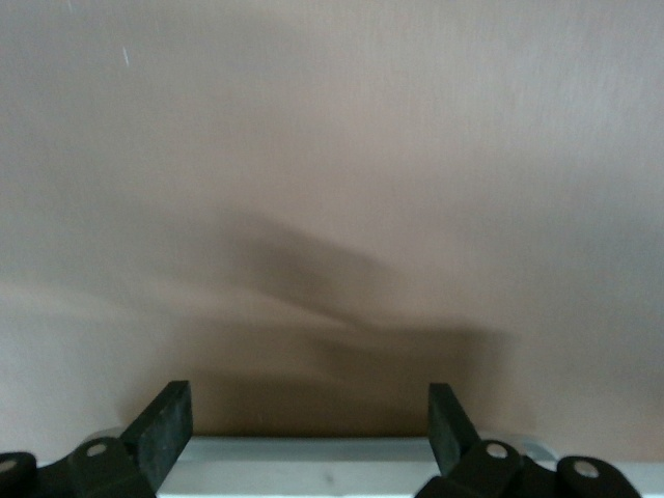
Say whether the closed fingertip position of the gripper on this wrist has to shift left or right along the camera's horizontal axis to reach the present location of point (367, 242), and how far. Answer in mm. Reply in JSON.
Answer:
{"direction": "right", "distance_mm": 25}

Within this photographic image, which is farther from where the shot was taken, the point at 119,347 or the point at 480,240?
the point at 119,347

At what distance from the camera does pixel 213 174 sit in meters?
0.176

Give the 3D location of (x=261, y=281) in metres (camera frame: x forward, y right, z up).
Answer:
(0.200, -0.036, -0.014)

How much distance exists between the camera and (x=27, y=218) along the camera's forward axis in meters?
0.189

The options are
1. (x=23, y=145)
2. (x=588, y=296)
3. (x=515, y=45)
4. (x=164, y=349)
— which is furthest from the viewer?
(x=164, y=349)

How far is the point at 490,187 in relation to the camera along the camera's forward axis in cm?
17.4

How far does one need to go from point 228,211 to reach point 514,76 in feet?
0.430

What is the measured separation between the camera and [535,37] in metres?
0.149

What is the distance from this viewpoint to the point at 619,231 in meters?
0.182

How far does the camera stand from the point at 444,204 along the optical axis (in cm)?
17.9

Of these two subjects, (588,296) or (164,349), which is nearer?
(588,296)

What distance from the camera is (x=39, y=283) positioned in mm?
205

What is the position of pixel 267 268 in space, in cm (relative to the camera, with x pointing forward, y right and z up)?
(19.6, -3.3, -0.7)

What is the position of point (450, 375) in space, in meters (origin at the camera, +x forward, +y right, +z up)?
(0.223, 0.064, -0.068)

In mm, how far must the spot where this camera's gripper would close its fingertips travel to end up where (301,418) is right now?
86

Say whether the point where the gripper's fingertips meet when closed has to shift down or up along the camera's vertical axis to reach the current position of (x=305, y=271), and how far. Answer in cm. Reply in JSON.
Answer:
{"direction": "up", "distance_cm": 5.4}

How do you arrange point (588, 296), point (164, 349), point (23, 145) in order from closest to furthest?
point (23, 145) → point (588, 296) → point (164, 349)

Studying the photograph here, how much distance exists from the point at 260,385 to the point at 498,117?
0.183 metres

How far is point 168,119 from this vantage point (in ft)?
0.546

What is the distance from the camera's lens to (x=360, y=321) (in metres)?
0.208

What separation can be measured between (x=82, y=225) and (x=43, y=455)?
0.596 ft

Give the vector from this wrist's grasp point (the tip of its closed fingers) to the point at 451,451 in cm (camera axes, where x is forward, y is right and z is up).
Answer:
(-4.5, 4.5, 0.3)

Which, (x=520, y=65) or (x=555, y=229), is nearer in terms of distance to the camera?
(x=520, y=65)

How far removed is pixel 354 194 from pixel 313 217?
0.070 feet

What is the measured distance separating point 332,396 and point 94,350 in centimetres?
13.6

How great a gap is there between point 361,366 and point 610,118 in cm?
16.3
